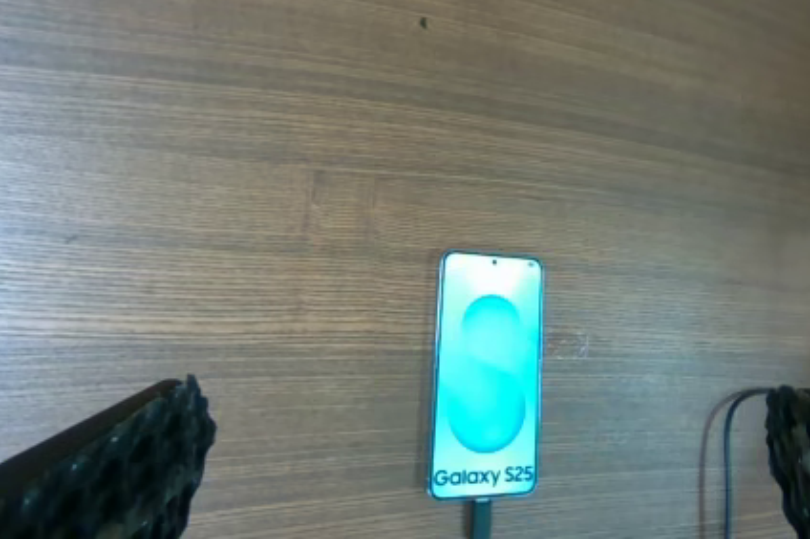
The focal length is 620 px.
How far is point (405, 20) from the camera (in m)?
0.41
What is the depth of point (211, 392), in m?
0.32
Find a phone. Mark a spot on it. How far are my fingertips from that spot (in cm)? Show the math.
Where the fingertips would meet: at (491, 416), depth ≈ 9.5 cm
Phone: at (490, 283), depth ≈ 38.9 cm
Ahead = object depth − fingertip depth = 38.9 − 9.5 = 29.4 cm
Right of the fingertips ≈ -0.4 cm
Down from the fingertips ≈ 2.1 cm
Total distance = √(ahead² + right² + down²) = √(29.4² + (-0.4)² + 2.1²) = 29.5 cm
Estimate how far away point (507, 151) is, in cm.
41.9
